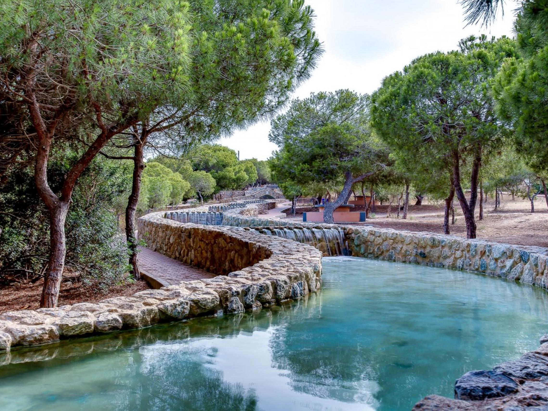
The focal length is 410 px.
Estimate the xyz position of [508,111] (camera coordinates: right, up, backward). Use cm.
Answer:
(467, 187, -812)

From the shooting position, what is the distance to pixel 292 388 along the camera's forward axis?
3246 millimetres

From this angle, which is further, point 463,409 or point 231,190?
point 231,190

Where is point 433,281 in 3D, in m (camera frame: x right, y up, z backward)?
(2.97, -1.41, -7.58)

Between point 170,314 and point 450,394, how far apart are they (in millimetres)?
2994

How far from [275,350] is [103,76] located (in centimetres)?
356

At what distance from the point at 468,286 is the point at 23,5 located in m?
7.42

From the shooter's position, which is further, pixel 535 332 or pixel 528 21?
pixel 535 332

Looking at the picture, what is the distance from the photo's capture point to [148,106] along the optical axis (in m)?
5.74

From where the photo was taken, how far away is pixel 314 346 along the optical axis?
4.20m

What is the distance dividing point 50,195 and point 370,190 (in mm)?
24508

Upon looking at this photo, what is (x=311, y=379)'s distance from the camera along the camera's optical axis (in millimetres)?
3403

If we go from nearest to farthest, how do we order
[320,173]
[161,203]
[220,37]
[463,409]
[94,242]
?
[463,409] → [220,37] → [94,242] → [320,173] → [161,203]

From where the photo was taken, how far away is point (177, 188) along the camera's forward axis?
35237 millimetres

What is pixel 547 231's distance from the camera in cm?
1523

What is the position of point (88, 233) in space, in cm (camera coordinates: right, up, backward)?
(-340, -52, -743)

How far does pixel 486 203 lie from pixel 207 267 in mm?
33397

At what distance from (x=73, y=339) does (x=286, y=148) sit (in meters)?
16.5

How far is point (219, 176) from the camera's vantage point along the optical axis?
168ft

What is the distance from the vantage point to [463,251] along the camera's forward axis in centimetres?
869

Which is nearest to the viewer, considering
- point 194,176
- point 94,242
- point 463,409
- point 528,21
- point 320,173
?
point 463,409

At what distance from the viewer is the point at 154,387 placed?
323 cm
